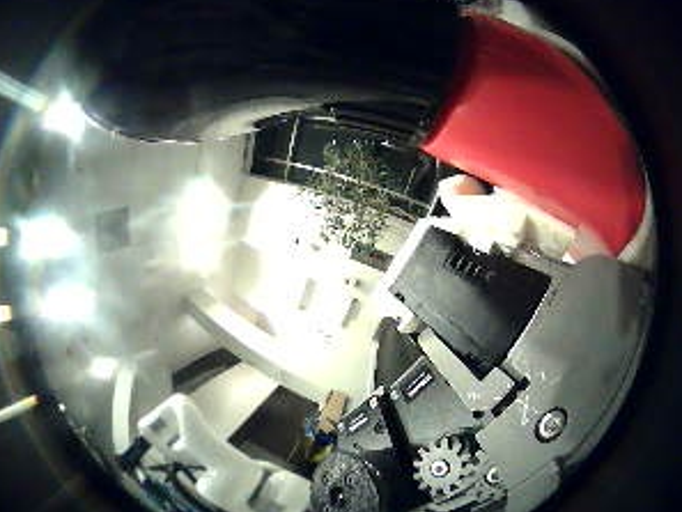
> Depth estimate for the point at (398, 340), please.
2.6 m
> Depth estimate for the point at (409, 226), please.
3.0 m
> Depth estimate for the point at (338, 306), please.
3.6 m
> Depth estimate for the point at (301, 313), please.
3.7 m
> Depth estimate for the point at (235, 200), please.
3.5 m
